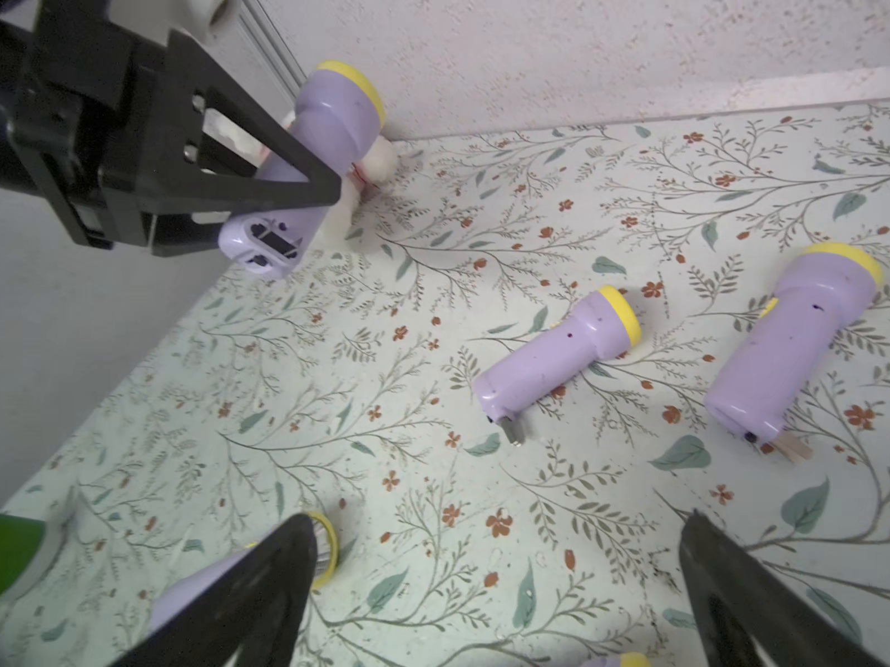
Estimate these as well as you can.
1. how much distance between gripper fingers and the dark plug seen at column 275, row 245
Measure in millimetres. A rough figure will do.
162mm
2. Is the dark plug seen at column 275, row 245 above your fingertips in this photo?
yes
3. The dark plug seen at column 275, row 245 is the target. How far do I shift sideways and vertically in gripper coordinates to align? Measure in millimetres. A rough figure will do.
left 109mm, up 40mm
